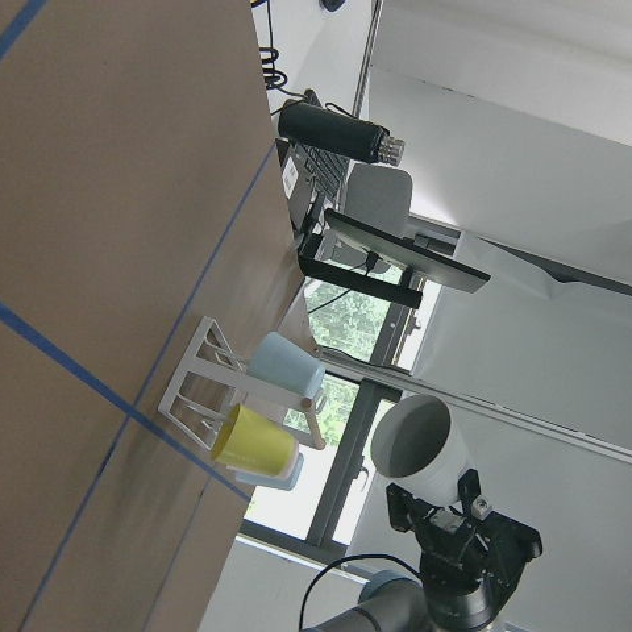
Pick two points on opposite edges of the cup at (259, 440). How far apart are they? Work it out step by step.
Real size: about 6.4 cm
Edges: (247, 470), (268, 421)
Size in the image = sqrt((268 - 247)^2 + (470 - 421)^2) = 53 px
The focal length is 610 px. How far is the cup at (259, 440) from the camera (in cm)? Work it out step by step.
Depth = focal length * real size / size in the image = 610 * 6.4 / 53 = 73.7 cm
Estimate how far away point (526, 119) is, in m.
2.353
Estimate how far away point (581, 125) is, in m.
2.313
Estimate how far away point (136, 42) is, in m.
0.474
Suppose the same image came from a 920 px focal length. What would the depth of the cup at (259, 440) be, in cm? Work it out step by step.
Depth = focal length * real size / size in the image = 920 * 6.4 / 53 = 111.1 cm
